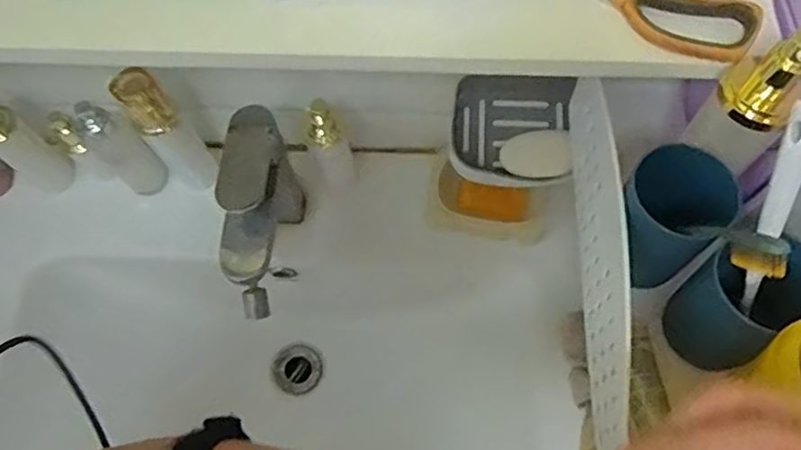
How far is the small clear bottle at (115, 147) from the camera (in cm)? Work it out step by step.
Endpoints: (74, 104), (164, 187)
Physical size ≈ 12.2 cm
Size in pixels = √((164 − 74)² + (187 − 104)²) = 122 px
Focal length ≈ 640 px
Depth = focal length × physical size / size in pixels = 640 × 12.2 / 122 = 64.0 cm
